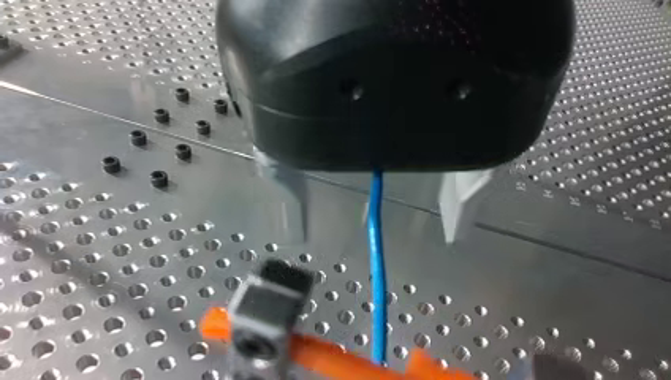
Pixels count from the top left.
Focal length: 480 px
Find the real distance, not the image one, between pixel 119,73 and pixel 113,190. (in cm) 13.3
Find the real distance, not the image one, between pixel 152,262 and pixel 624,26. (in cm) 70.6
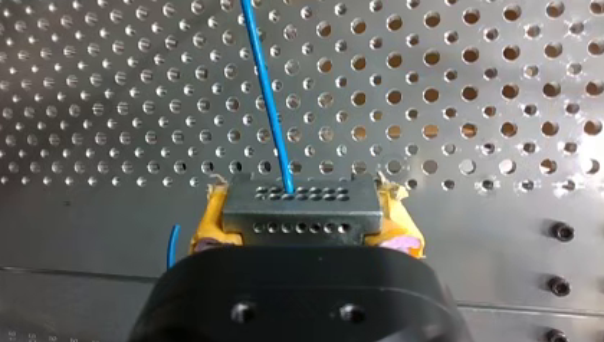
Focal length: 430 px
Find the real distance, not the image one, between pixel 332,35 and pixel 232,170. (in cm) 10.6
Find the real distance, not the image one, between pixel 377,62 and the connector at 299,204. (in cm) 16.0
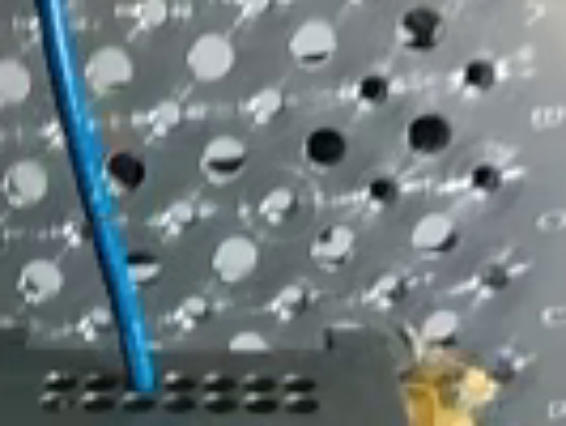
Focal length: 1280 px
Find the real distance, not the image one, between pixel 206,112 and pixel 538,53. (in cm) 7.0
Find the real distance, not the image one, between pixel 304,330 and pixel 257,44. (in cm) 6.2
